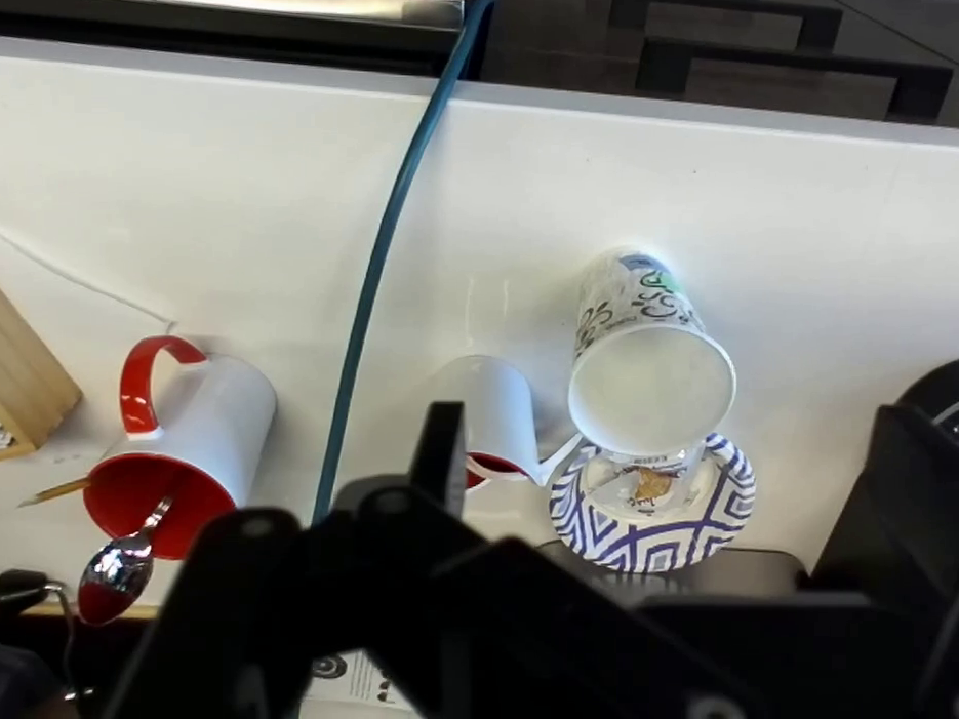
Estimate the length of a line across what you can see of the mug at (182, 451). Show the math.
True size ≈ 7.8 cm
Edges: (125, 433), (254, 474)
Size in the image = √((254 - 125)² + (474 - 433)²) = 135 px
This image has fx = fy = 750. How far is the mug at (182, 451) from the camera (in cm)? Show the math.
Distance from the camera = focal length × true size / size in the image = 750 × 7.8 / 135 = 43.3 cm
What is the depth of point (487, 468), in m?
0.45
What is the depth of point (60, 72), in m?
0.41
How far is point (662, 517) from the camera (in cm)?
57.2
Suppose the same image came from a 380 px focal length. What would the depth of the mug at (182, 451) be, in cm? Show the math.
Distance from the camera = focal length × true size / size in the image = 380 × 7.8 / 135 = 22.0 cm
